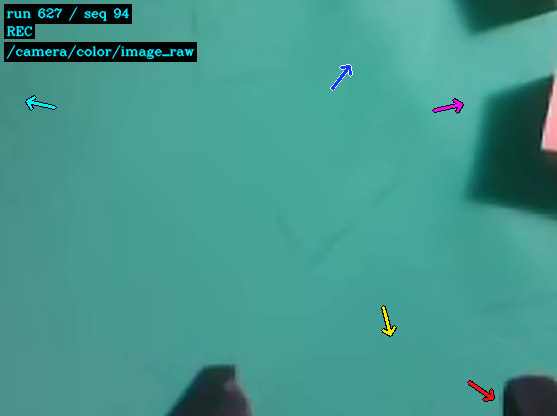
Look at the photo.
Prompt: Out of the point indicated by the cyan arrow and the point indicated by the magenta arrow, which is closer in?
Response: Looks like the point indicated by the magenta arrow.

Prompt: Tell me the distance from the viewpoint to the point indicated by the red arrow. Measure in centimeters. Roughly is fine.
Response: Approximately 26 cm.

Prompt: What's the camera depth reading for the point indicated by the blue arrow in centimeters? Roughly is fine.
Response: Around 28 cm.

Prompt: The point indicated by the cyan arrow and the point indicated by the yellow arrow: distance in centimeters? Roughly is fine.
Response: Around 14 cm, point to point.

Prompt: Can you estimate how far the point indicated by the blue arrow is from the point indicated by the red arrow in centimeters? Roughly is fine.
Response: 10 cm

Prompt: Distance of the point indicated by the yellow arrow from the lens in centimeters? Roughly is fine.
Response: The depth is 27 cm.

